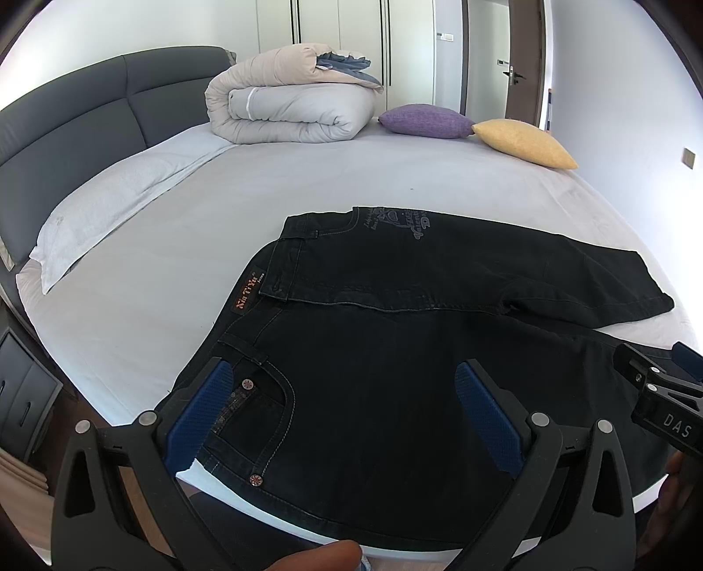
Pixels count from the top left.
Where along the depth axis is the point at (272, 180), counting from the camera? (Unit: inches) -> Around 24.5 inches.
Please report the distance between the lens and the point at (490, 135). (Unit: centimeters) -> Around 76.0 centimeters.
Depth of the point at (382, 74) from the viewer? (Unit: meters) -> Around 1.893 meters.
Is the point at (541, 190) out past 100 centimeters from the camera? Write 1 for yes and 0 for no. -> 0
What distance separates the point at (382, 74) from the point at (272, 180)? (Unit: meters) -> Around 2.182 meters.
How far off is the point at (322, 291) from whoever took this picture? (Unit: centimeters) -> Around 21.1 centimeters.
